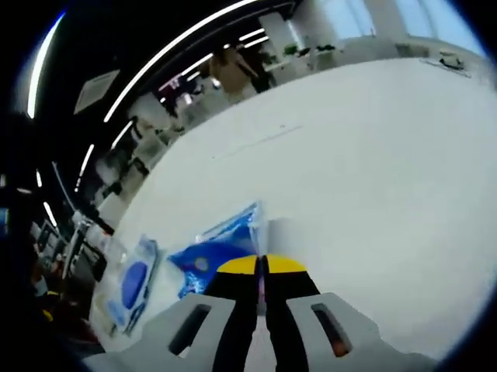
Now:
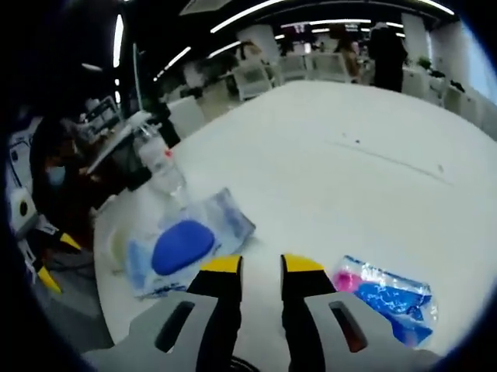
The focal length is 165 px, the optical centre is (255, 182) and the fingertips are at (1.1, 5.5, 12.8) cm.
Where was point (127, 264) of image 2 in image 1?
[111, 316]
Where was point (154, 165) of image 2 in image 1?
[100, 243]
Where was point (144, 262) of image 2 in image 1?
[119, 307]
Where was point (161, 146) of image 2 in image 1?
[99, 229]
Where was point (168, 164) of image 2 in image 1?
[108, 239]
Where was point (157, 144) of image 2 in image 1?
[96, 228]
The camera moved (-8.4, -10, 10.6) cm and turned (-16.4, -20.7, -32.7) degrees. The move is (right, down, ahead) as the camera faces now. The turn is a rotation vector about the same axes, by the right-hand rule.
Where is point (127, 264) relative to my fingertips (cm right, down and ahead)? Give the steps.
In image 1: (111, 316)
Lens distortion: too large to triangulate
Depth by eye ~ 16.7 cm
Right of the camera ~ -19.1 cm
Down from the camera ~ 12.4 cm
From the fingertips = (right, down, depth) - fingertips = (-19.1, 12.4, 16.7) - (1.1, 5.5, 12.8) = (-20.2, 6.9, 3.9) cm
Between the fingers? no
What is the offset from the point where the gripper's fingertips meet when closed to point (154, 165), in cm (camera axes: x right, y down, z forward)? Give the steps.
In image 1: (100, 243)
Lens distortion: too large to triangulate
Depth by eye ~ 24.8 cm
Right of the camera ~ -17.5 cm
Down from the camera ~ -2.9 cm
From the fingertips = (right, down, depth) - fingertips = (-17.5, -2.9, 24.8) - (1.1, 5.5, 12.8) = (-18.6, -8.4, 12.0) cm
Between the fingers? no
